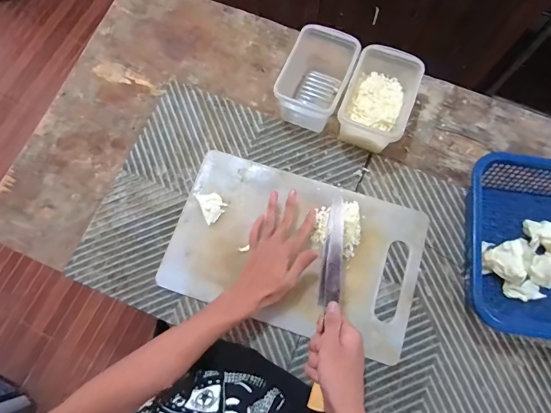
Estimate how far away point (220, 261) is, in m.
0.589
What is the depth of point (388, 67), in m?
0.579
